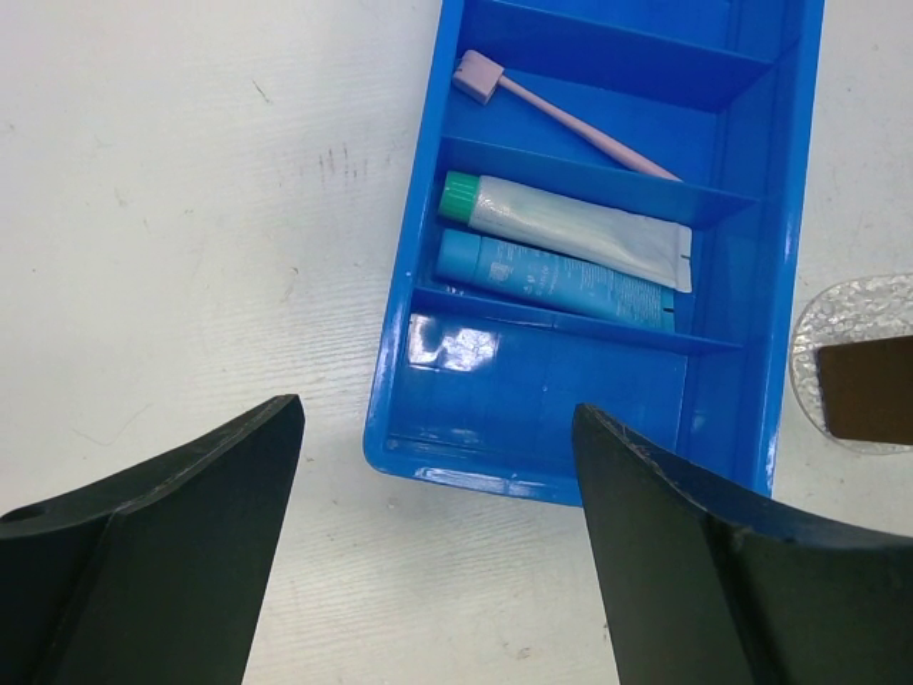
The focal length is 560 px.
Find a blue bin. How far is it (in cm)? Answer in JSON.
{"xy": [702, 84], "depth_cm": 34.4}
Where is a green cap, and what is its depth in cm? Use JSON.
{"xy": [461, 186], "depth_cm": 31.9}
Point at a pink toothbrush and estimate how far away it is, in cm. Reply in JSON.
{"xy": [477, 77], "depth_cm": 34.3}
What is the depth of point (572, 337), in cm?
35.0
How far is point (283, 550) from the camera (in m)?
0.33
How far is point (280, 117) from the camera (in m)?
0.35
